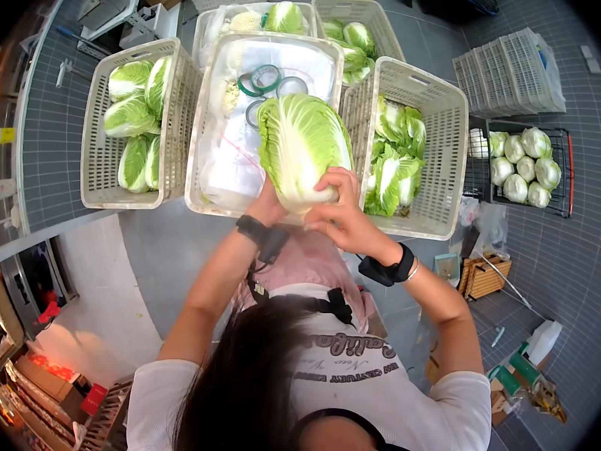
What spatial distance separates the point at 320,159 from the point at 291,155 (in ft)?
0.150

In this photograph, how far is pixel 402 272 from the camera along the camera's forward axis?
321 mm

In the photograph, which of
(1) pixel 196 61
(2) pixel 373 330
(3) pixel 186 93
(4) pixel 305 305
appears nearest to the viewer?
(4) pixel 305 305

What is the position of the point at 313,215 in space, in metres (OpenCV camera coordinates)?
(0.018, -0.013, 0.317)

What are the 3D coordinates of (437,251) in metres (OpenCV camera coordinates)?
(1.064, 0.194, 1.563)

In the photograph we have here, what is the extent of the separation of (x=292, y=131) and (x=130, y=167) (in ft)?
2.784

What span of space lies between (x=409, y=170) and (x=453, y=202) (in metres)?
0.265

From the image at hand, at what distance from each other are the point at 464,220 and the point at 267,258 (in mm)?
1885

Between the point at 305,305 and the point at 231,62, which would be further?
the point at 231,62

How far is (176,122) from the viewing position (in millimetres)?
679

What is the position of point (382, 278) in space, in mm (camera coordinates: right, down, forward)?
(144, 91, 378)

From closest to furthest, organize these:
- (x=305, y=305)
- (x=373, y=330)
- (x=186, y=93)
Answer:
(x=305, y=305) → (x=186, y=93) → (x=373, y=330)

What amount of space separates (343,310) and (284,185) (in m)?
0.249

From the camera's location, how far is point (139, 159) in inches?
31.00

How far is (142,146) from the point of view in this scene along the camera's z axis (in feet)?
2.601

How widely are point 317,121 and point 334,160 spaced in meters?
0.066

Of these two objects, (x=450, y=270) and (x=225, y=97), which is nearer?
(x=225, y=97)

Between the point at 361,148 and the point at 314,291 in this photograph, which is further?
the point at 361,148

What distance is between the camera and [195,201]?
657 millimetres

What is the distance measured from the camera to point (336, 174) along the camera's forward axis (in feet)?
0.987

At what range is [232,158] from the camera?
666 mm

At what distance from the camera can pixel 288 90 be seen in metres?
0.610

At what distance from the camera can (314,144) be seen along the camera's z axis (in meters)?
0.312
